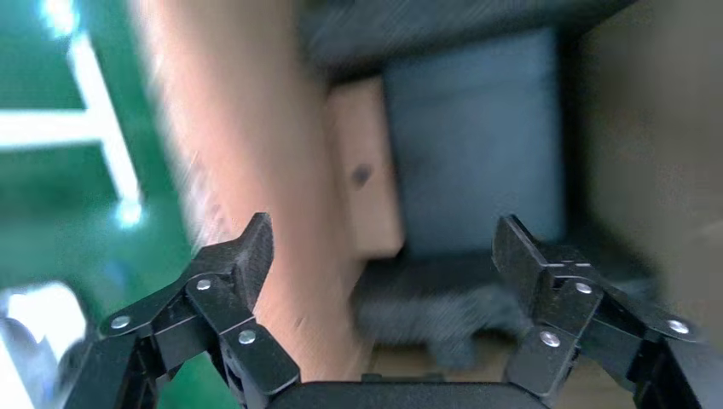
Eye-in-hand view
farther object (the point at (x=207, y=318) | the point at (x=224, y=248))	point at (x=224, y=248)
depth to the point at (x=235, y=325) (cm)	9.1
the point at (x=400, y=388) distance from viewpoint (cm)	7.3
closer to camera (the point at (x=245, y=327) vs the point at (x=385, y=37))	point at (x=245, y=327)
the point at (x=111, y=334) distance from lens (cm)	9.0
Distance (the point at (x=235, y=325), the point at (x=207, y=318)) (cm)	0.9
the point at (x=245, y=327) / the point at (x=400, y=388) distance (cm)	4.1
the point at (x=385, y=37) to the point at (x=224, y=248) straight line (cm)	25.1
